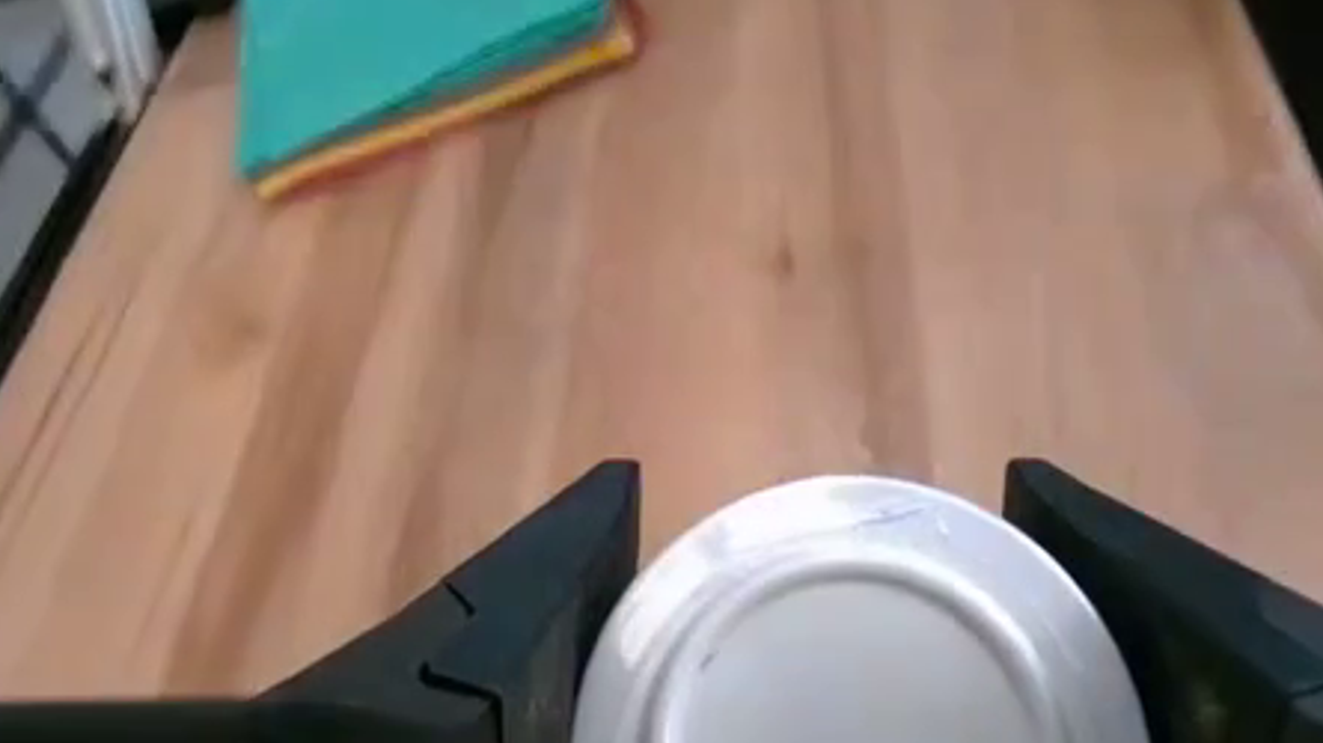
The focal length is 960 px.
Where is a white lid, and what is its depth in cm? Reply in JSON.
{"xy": [857, 705], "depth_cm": 7.2}
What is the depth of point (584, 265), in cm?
26.0
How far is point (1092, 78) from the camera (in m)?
0.254
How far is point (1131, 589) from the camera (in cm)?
7.6
